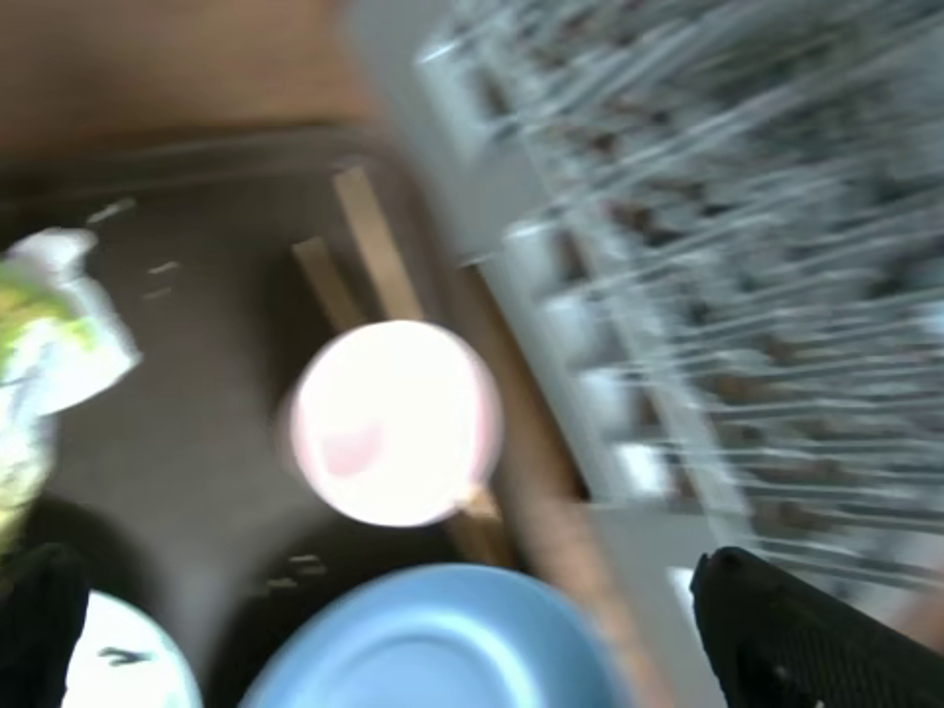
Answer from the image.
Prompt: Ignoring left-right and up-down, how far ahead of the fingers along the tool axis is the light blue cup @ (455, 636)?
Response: 6.1 in

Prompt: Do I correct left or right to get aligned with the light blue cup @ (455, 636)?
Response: right

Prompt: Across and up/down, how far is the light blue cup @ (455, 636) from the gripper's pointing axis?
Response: 1.2 in to the right, 7.7 in down

